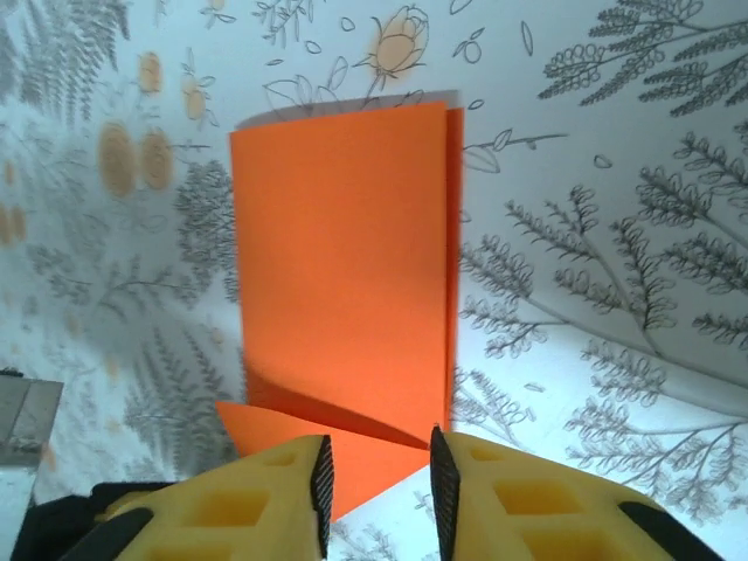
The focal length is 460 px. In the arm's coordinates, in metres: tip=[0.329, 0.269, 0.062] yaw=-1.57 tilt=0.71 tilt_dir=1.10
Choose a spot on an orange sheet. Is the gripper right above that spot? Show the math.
Orange sheet: pixel (346, 199)
Spot straight below the gripper: (485, 382)
Error right in the picture ≈ -0.047 m
Error up in the picture ≈ 0.053 m
Picture right, in the arm's axes = (cos(yaw), sin(yaw)) = (cos(-1.57), sin(-1.57)) = (0.001, -1.000)
Picture up, in the arm's axes = (-sin(yaw), cos(yaw)) = (1.000, 0.001)
Move = error right × picture right + error up × picture up = -0.047 × (0.001, -1.000) + 0.053 × (1.000, 0.001) = (0.053, 0.047) m
Goal = tip + move = (0.329, 0.269) + (0.053, 0.047) = (0.382, 0.316) m
Distance to move = √(0.053² + 0.047²) = 0.071 m
Lined up (within 0.02 m)? 0.071 ≥ 0.02, so no
